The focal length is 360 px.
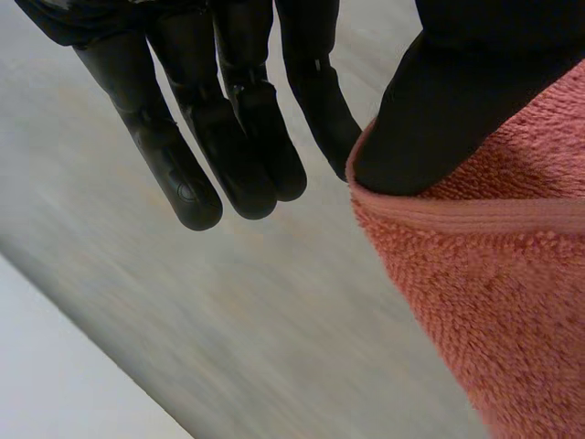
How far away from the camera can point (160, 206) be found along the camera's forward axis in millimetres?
546

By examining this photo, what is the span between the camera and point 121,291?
1.767 feet

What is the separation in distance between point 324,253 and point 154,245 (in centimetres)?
25.5

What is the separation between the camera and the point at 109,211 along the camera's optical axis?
55.2 centimetres

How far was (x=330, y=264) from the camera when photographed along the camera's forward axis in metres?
0.517

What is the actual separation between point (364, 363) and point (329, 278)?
0.127 meters

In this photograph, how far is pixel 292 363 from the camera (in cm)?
50.9

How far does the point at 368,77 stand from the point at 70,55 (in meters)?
0.484

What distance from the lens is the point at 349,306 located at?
1.672 ft

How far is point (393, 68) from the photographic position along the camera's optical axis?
538mm

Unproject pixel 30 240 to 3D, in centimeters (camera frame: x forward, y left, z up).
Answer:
(55.6, 41.1, -2.9)

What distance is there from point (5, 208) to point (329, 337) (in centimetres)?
54.5

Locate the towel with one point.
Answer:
[494,303]

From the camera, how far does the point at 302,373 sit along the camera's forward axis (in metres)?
0.507

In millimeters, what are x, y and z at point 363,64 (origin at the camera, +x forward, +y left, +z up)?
(540, -106, 239)
